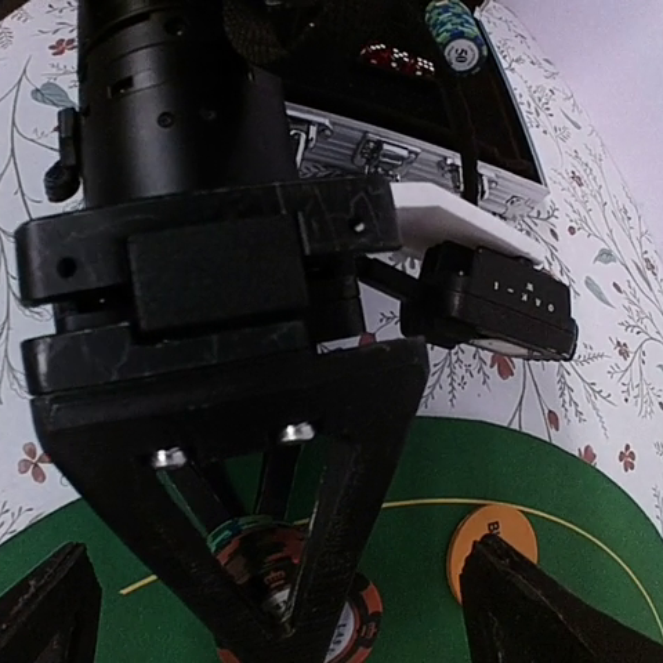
Which way must you shift to be aligned with the orange BIG BLIND button: left or right? Answer: Pretty sure it's right.
Give me the depth of the orange BIG BLIND button. A rough figure will do. Answer: It's about 17 centimeters away.
